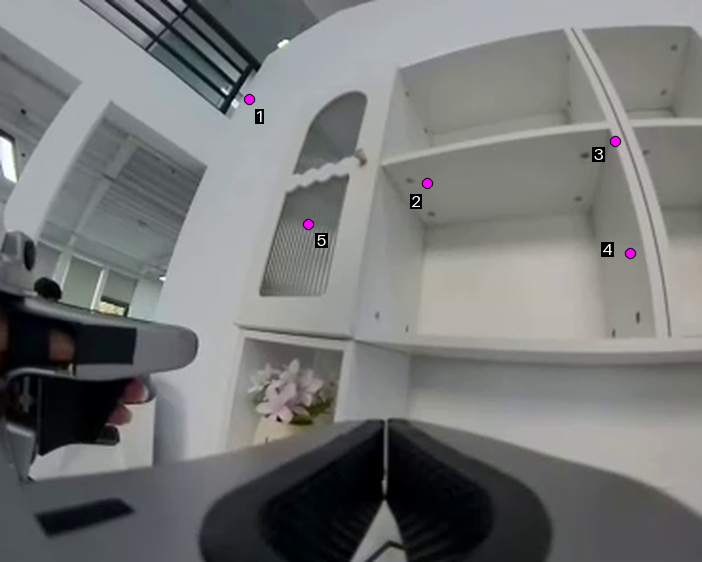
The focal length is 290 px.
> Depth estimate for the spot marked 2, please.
About 0.520 m from the camera.
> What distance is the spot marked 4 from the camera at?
I'd estimate 0.273 m.
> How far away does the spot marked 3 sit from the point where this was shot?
Depth: 0.274 m.
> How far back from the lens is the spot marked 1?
1.919 m or so.
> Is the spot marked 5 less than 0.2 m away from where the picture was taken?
no
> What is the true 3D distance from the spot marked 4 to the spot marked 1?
2.407 m
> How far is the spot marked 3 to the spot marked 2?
About 0.328 m, straight-line.
